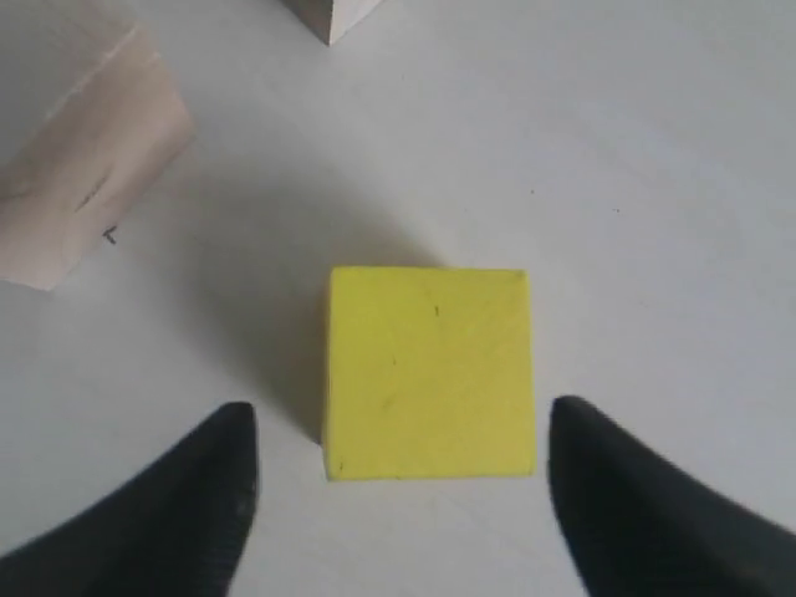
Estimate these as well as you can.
Operator: remaining fingertip advance to the yellow cube in centimetres? Leave out the unit.
Robot: 5.0
Operator: How far must the arm move sideways so the gripper is aligned with the yellow cube in centimetres?
Robot: right 0.8
